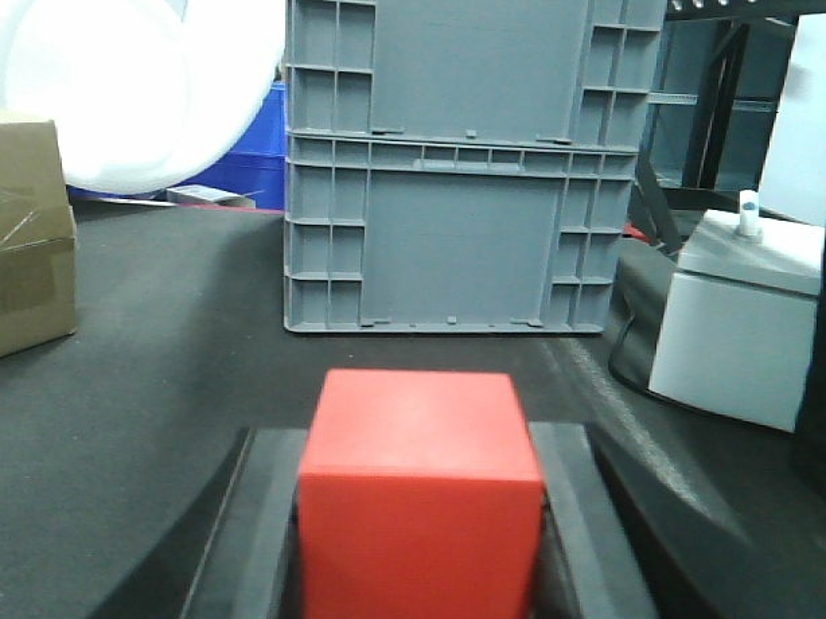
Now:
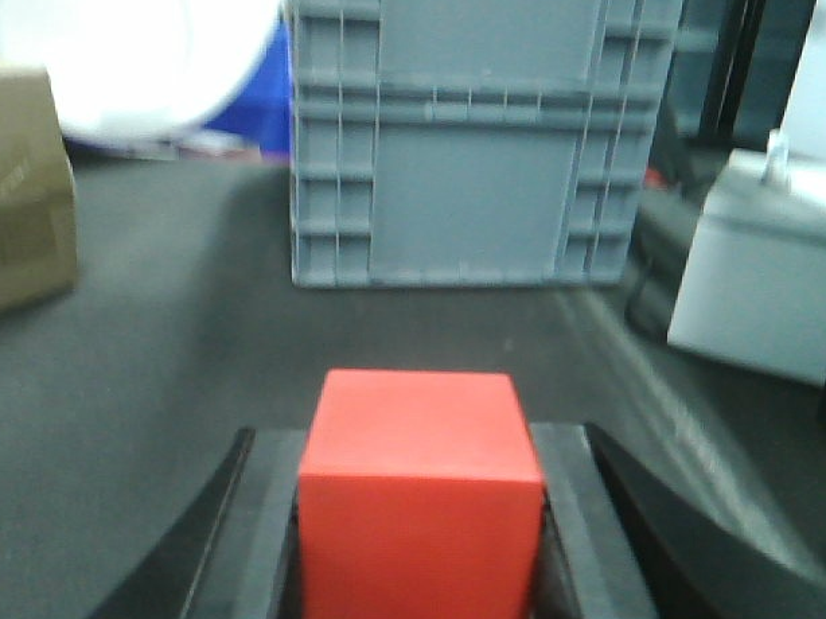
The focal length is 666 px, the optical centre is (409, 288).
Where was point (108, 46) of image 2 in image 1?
[110, 101]
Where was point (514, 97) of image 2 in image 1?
[499, 149]
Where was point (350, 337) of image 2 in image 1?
hidden
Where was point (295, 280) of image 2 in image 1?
[287, 325]
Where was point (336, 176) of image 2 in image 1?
[329, 224]
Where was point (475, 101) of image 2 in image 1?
[462, 152]
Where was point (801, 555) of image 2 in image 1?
hidden
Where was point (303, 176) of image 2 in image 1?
[296, 222]
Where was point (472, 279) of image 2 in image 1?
[460, 326]
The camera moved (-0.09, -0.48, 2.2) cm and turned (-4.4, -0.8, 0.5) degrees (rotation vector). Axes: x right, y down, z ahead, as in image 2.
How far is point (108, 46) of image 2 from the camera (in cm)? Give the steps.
Match in image 1: (110, 101)
Lens distortion: small
Without the rotation = (110, 101) rotated by (4.4, 0.8, -0.5) degrees = (112, 49)
Disparity in x = 112 − 108 = 4 px, too small to triangulate
Depth by eye ≈ 113.2 cm
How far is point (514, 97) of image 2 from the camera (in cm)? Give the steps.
Match in image 1: (499, 149)
Lens distortion: small
Without the rotation = (499, 149) rotated by (4.4, 0.8, -0.5) degrees = (509, 93)
Disparity in x = 509 − 514 = -5 px, too small to triangulate
Depth by eye ≈ 70.4 cm
